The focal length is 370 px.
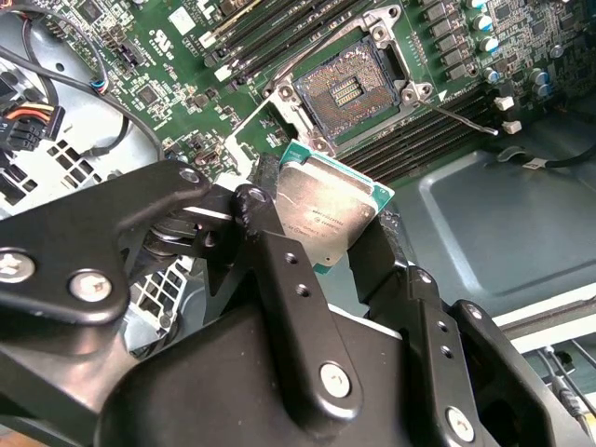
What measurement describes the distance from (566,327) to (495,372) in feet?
0.33

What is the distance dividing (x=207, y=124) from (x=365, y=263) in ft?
0.61

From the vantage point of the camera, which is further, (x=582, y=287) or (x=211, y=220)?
(x=582, y=287)

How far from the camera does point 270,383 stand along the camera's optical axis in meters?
0.07

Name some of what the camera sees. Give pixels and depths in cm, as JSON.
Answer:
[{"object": "cpu", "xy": [325, 212], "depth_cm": 14.3}]

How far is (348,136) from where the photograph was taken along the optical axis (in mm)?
275

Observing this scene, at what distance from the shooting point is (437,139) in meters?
0.28

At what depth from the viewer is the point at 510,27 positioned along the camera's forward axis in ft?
0.76

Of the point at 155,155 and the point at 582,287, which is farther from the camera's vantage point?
the point at 155,155

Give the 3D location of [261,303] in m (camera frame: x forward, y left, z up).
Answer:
(0.083, 0.008, -0.018)

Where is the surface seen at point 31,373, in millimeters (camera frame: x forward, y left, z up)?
(56, 41, -23)

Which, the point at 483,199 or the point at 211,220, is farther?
the point at 483,199

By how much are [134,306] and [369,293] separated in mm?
213

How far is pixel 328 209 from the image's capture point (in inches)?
5.60

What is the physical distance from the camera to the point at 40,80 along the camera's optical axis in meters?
0.24

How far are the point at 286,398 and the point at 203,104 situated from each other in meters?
0.24

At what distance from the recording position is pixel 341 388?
63 mm

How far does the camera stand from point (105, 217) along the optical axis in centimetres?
7.9
